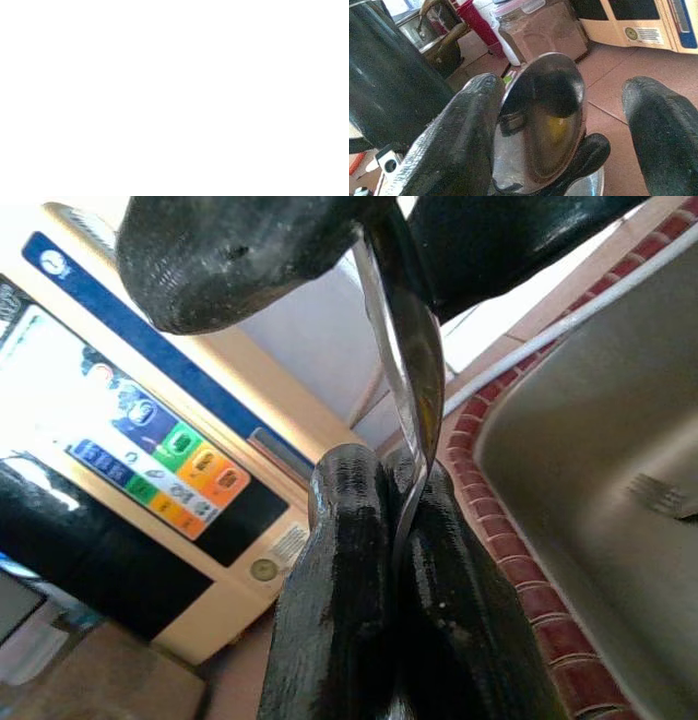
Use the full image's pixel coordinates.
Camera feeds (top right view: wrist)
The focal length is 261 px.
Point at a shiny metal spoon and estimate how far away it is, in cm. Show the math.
Location: (540, 120)
Edge pixels: (528, 193), (555, 53)
Apparent size = √((555 − 528)² + (193 − 53)²) = 143 px
Real size ≈ 6.7 cm
Depth = focal length × real size ÷ apparent size = 261 × 6.7 ÷ 143 = 12.2 cm
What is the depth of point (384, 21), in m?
0.411
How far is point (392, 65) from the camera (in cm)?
40.2
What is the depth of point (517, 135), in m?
0.114
